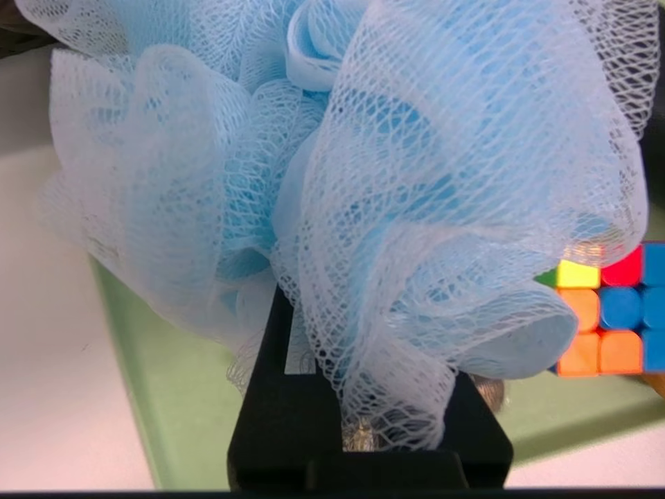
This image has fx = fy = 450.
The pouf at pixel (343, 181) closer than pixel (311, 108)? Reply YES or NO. YES
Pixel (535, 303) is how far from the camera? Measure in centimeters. Depth: 12.2 cm.
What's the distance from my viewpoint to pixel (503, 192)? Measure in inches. It's roughly 4.4 in from the lens.
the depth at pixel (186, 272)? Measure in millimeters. Roughly 143 mm from the viewpoint.
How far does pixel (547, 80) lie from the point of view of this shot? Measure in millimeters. Somewhere near 111 mm.
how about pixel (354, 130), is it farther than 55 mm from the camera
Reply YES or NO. YES
